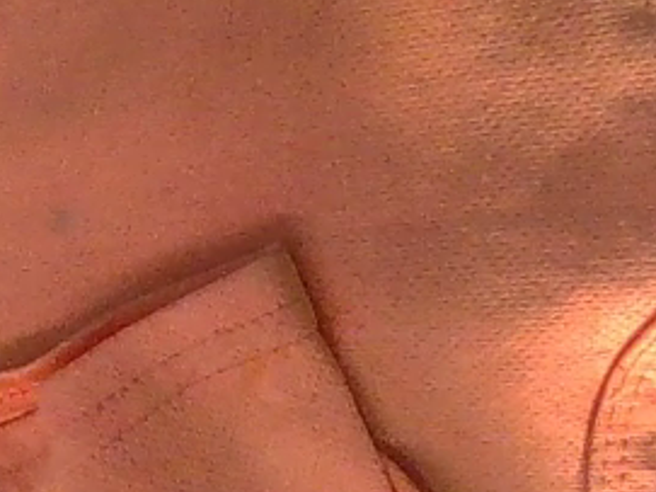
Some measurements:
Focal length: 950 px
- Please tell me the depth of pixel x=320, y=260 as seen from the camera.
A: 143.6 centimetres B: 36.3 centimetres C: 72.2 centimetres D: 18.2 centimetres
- D
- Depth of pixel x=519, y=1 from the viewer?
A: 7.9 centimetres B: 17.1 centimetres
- B
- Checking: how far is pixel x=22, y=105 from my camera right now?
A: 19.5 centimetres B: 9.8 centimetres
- A
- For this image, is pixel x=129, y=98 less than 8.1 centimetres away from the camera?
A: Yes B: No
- B
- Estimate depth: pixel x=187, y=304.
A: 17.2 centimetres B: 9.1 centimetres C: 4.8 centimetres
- A
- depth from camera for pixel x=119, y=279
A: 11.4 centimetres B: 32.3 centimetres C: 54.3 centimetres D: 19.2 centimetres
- D
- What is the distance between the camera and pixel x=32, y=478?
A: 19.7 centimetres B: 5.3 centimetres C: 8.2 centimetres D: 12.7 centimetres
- A
